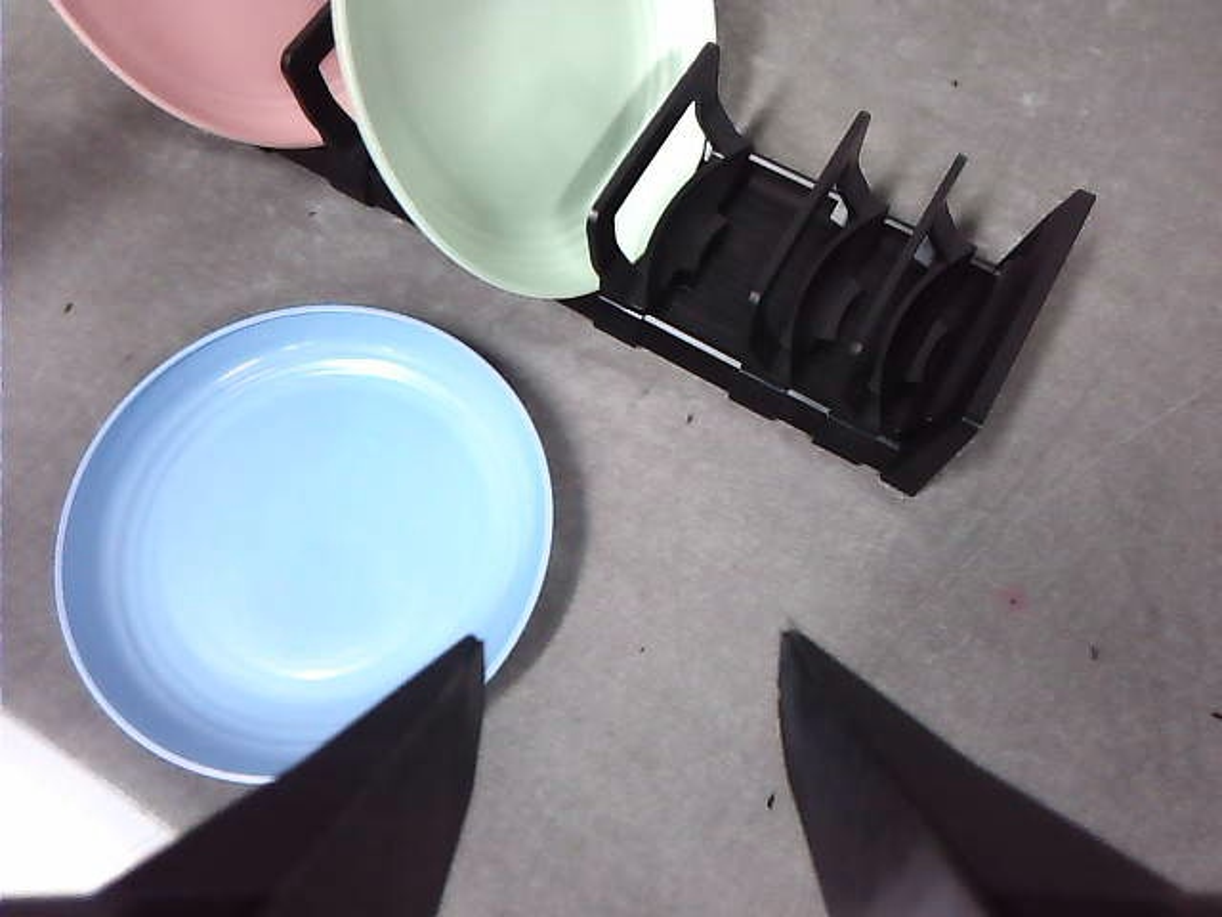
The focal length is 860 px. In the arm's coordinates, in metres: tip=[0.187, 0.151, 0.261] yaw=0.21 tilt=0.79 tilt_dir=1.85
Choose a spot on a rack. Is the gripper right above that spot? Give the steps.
Rack: at (821, 308)
Spot straight below the gripper: (662, 772)
Error right in the image ≈ 0.076 m
Error up in the image ≈ 0.200 m
Image right, in the arm's axes = (cos(yaw), sin(yaw)) = (cos(0.21), sin(0.21)) = (0.978, 0.208)
Image up, in the arm's axes = (-sin(yaw), cos(yaw)) = (-0.208, 0.978)
Move = error right · image right + error up · image up = 0.076 · (0.978, 0.208) + 0.200 · (-0.208, 0.978) = (0.033, 0.211) m
New position = tip + move = (0.187, 0.151) + (0.033, 0.211) = (0.220, 0.362) m
Length of the move = √(0.033² + 0.211²) = 0.214 m
Lined up (within 0.02 m)? 0.214 ≥ 0.02, so no
